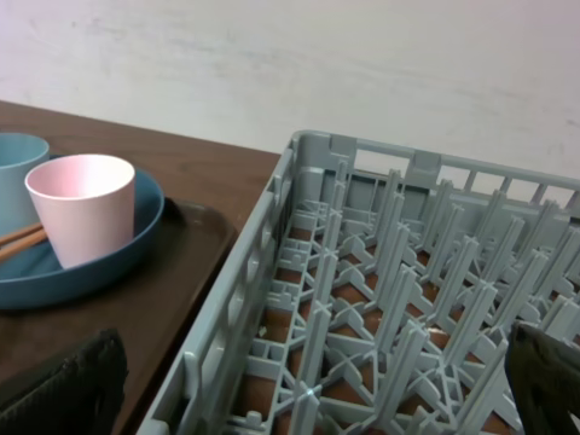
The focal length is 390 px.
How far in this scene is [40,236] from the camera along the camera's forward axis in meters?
0.32

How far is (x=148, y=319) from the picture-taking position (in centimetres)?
30.9

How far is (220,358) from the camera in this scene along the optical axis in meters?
0.20

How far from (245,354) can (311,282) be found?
101 mm

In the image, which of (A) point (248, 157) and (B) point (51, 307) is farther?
(A) point (248, 157)

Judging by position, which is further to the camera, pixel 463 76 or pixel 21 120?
pixel 21 120

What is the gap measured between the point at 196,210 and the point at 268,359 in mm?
208

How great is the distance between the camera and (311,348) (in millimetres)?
245

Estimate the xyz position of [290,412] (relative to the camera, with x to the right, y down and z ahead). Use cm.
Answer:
(0.1, 12.2, 24.6)

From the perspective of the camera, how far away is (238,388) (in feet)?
0.86

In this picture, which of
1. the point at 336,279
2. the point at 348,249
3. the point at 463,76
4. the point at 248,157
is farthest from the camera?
the point at 248,157

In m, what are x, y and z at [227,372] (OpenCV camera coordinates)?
(-0.035, 0.089, 0.225)

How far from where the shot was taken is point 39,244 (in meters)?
0.35

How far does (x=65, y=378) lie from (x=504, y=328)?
34.1cm

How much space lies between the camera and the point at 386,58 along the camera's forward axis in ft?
1.70

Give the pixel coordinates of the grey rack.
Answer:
(409, 315)

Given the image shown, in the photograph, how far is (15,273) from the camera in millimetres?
328
